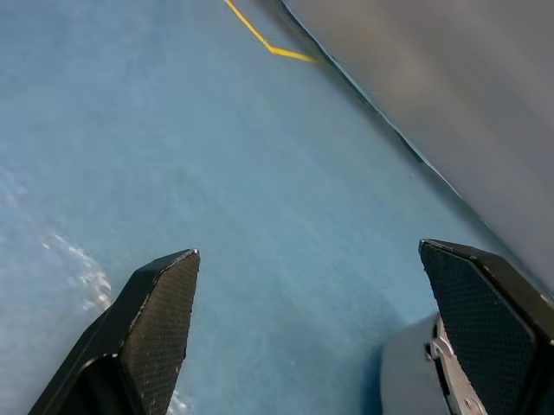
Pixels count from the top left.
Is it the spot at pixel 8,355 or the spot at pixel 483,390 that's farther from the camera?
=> spot at pixel 8,355
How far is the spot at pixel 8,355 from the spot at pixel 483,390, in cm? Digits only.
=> 12.7
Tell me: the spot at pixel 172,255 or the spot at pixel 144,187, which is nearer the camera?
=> spot at pixel 172,255
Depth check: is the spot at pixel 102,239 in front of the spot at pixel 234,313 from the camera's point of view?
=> Yes.
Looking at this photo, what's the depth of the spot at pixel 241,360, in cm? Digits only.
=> 14.9
